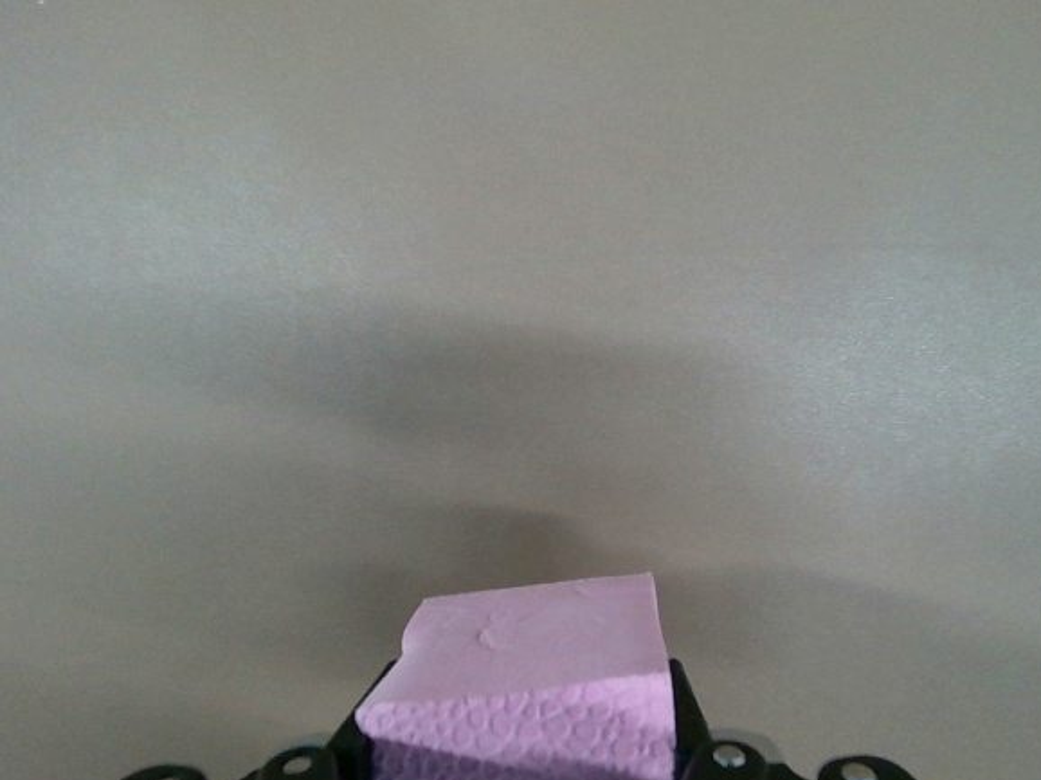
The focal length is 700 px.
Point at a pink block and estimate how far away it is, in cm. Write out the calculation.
Position in the image: (517, 721)
Edges: (376, 744), (673, 714)
Span in the image = √((673 − 376)² + (744 − 714)²) = 299 px
Real span ≈ 5.3 cm
Depth = focal length × real span / span in the image = 700 × 5.3 / 299 = 12.4 cm
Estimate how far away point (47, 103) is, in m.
0.261
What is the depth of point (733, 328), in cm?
23.2
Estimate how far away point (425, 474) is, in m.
0.252
